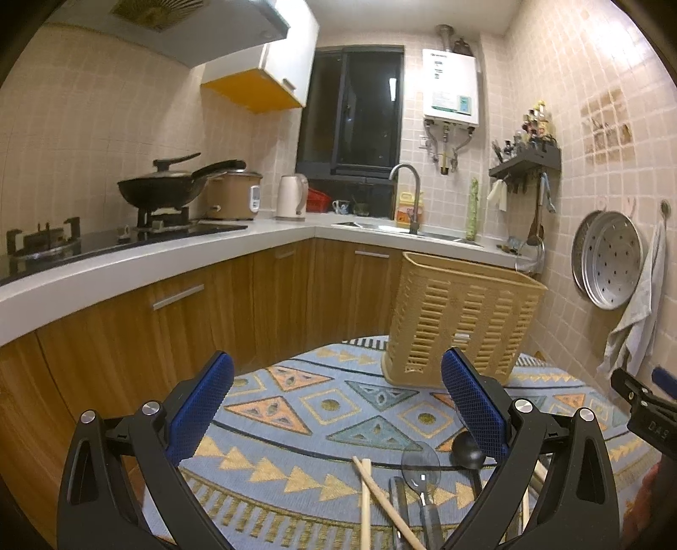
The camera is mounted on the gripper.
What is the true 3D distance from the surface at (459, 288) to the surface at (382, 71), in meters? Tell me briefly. ~1.866 m
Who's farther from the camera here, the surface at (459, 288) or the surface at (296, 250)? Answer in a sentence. It's the surface at (296, 250).
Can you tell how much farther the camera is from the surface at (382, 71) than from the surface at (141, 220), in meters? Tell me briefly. Roughly 0.784 m.
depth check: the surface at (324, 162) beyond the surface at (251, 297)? yes
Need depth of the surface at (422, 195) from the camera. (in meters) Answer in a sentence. That's 1.495 m.
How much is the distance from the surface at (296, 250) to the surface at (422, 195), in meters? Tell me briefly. approx 0.940 m
